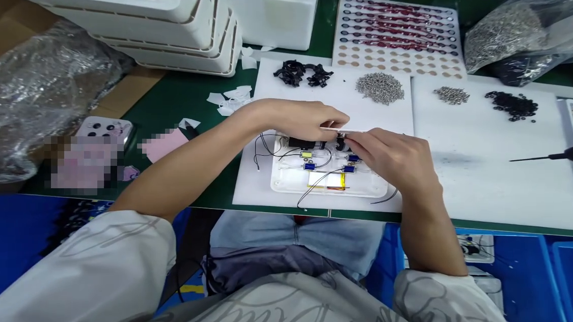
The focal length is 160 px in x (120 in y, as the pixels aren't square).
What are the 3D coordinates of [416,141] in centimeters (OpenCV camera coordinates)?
(15.6, -3.0, 17.5)

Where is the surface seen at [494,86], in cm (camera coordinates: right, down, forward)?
(44.6, -21.0, 29.1)

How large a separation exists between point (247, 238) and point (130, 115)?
405mm

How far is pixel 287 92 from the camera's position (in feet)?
0.983

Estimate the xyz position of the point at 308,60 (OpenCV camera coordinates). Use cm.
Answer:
(4.8, -28.5, 32.3)

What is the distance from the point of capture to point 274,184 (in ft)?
0.836

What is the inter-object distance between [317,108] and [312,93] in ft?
0.478

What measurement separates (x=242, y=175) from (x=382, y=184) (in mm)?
234

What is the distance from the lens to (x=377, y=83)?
0.293m

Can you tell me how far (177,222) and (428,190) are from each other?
0.719m

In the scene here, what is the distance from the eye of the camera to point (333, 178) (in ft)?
0.843

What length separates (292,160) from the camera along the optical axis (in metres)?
0.272

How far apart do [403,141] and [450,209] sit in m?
0.226

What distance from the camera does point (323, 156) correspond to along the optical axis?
270 mm

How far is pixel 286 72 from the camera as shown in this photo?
0.975 feet

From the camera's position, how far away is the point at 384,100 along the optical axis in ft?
0.953

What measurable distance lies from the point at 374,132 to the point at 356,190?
0.422 feet

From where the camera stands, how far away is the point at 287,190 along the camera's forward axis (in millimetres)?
246

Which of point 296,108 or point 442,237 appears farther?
point 442,237
